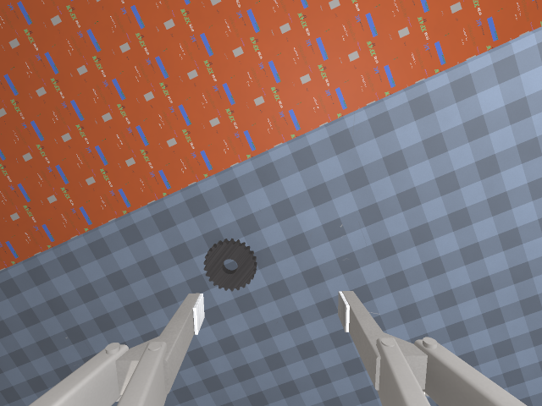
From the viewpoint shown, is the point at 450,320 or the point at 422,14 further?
the point at 422,14

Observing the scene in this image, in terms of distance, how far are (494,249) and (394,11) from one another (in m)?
0.858

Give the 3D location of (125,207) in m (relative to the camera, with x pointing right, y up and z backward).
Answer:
(-0.480, -0.015, -0.969)

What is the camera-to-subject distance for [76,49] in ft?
2.884

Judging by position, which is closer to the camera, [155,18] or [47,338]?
[47,338]

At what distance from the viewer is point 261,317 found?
0.776 ft

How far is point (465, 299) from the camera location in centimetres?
22.7

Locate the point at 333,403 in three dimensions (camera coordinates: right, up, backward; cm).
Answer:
(5.3, -17.2, -25.0)

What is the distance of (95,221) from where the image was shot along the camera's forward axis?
982 millimetres

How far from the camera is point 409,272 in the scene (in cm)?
22.5

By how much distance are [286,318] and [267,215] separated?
87 mm

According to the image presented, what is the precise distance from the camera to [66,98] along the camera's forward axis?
908 millimetres

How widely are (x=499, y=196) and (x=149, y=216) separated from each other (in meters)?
0.258

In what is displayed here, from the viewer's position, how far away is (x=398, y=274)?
0.739 feet

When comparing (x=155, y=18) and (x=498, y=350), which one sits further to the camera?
(x=155, y=18)

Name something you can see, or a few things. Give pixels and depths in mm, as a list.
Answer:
- gear (228,275): 223 mm

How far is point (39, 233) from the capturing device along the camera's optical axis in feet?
3.276

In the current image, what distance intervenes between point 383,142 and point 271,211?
94mm
